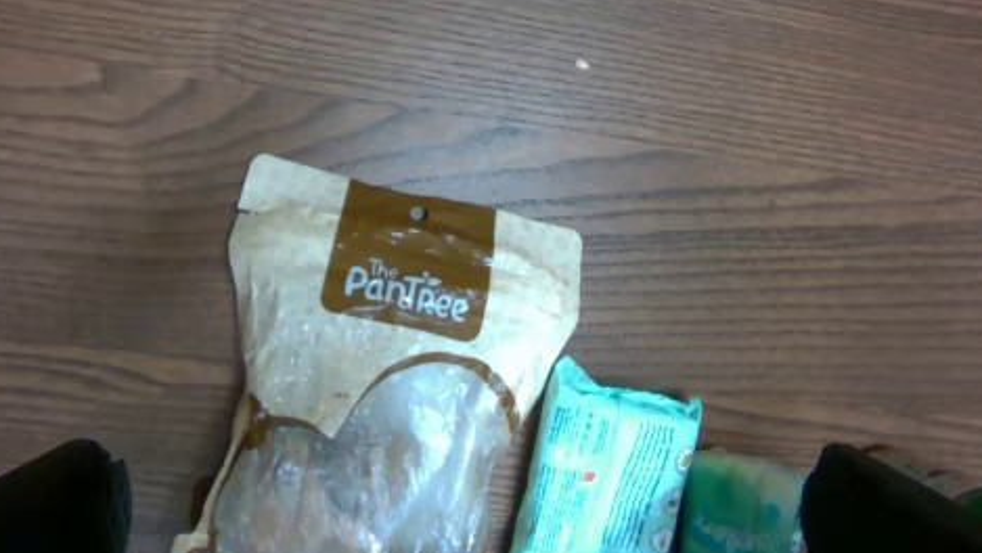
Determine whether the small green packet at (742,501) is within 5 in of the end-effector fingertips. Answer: No
